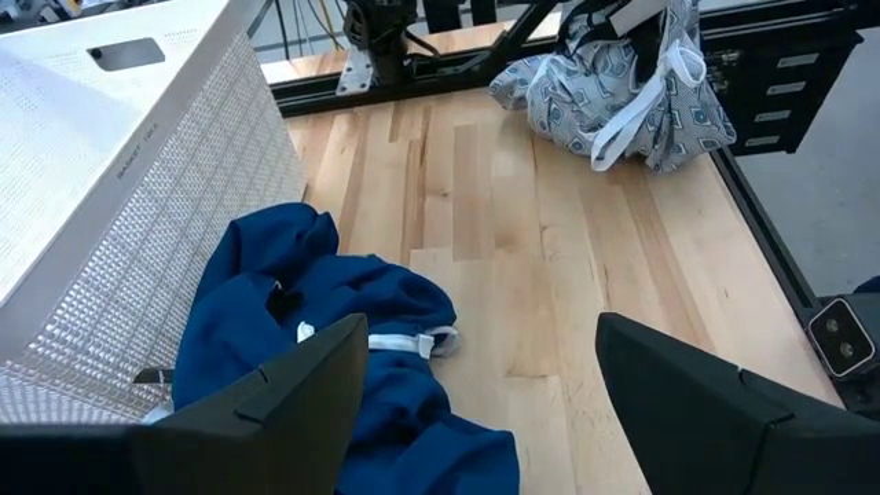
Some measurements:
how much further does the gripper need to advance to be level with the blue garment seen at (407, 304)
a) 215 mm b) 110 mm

a

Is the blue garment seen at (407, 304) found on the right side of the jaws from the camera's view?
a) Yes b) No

b

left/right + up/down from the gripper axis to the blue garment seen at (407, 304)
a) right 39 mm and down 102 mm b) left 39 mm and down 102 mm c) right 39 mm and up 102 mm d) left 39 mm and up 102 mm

b

